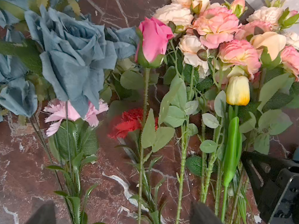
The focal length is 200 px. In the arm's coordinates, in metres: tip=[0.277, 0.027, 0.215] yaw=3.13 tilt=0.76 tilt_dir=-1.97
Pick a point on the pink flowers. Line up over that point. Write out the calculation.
Pink flowers: pixel (228, 46)
Going straight down, the gripper lands at: (80, 175)
Error right in the image ~ 0.218 m
Error up in the image ~ 0.175 m
Image right, in the arm's axes = (cos(yaw), sin(yaw)) = (cos(3.13), sin(3.13)) = (-1.000, 0.012)
Image up, in the arm's axes = (-sin(yaw), cos(yaw)) = (-0.012, -1.000)
Move = error right * image right + error up * image up = 0.218 * (-1.000, 0.012) + 0.175 * (-0.012, -1.000) = (-0.220, -0.172) m
Goal = tip + move = (0.277, 0.027) + (-0.220, -0.172) = (0.057, -0.145) m
Length of the move = sqrt((-0.220)**2 + (-0.172)**2) = 0.279 m
Lined up before the move (within 0.02 m)? 0.279 >= 0.02, so no
